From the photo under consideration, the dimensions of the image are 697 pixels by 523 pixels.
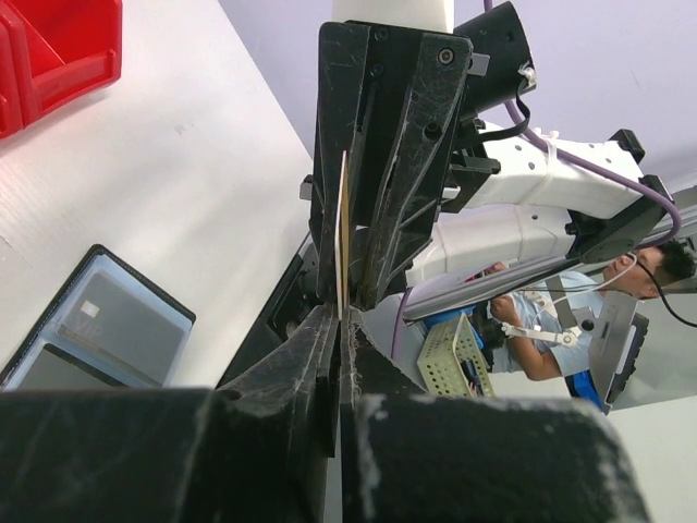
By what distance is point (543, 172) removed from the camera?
0.361 metres

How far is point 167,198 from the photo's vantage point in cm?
41.1

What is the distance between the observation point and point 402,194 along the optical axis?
0.590 ft

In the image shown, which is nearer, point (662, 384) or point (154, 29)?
point (154, 29)

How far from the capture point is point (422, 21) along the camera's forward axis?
0.186 metres

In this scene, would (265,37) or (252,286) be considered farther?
(265,37)

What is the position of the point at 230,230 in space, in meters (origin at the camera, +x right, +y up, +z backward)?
(-0.138, 0.040, -0.479)

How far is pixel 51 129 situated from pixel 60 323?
0.159 m

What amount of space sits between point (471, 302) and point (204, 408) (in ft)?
2.788

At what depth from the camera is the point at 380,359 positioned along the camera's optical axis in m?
0.094

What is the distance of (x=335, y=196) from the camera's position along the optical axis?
0.601ft

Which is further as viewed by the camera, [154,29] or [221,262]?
[154,29]

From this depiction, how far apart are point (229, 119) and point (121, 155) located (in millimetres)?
206

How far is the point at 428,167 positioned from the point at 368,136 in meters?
0.033

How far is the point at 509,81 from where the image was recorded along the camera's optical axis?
0.259 m

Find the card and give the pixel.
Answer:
[340,218]

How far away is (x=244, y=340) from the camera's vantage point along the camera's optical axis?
0.440m

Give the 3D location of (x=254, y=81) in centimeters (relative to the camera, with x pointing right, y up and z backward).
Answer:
(-15.4, 28.7, -65.9)
